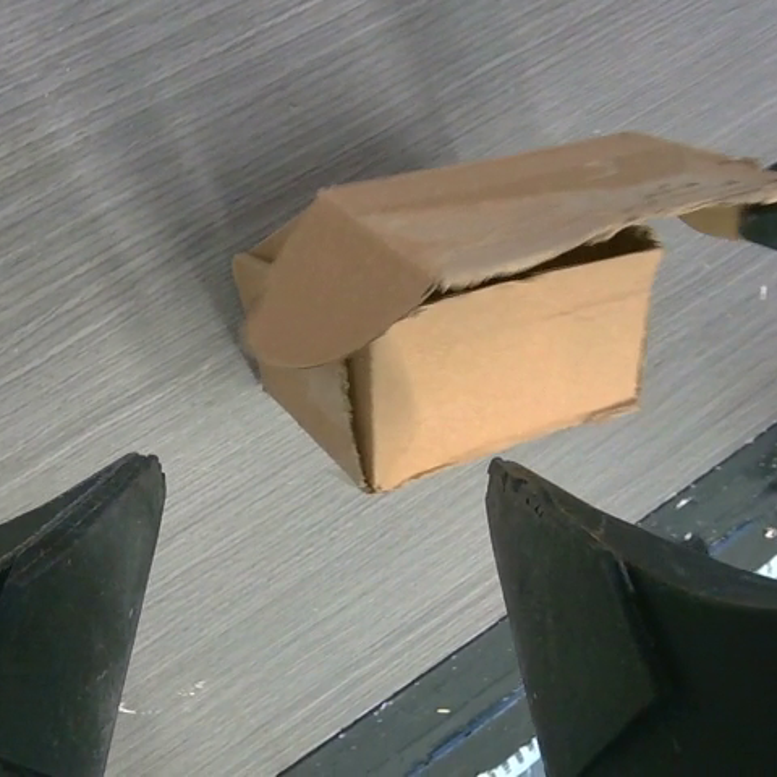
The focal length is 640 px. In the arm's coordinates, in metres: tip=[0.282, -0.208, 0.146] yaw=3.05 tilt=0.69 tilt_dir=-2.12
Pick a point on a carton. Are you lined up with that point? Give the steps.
Carton: pixel (445, 316)
Where the gripper would land if lowered straight down: (217, 357)
Error right in the picture ≈ 0.042 m
Error up in the picture ≈ 0.031 m
Picture right, in the arm's axes = (cos(yaw), sin(yaw)) = (cos(3.05), sin(3.05)) = (-0.996, 0.091)
Picture up, in the arm's axes = (-sin(yaw), cos(yaw)) = (-0.091, -0.996)
Move = error right × picture right + error up × picture up = 0.042 × (-0.996, 0.091) + 0.031 × (-0.091, -0.996) = (-0.045, -0.027) m
Target = tip + move = (0.282, -0.208) + (-0.045, -0.027) = (0.237, -0.235) m
Length of the move = √((-0.045)² + (-0.027)²) = 0.052 m
Lined up (within 0.02 m)? 0.052 ≥ 0.02, so no
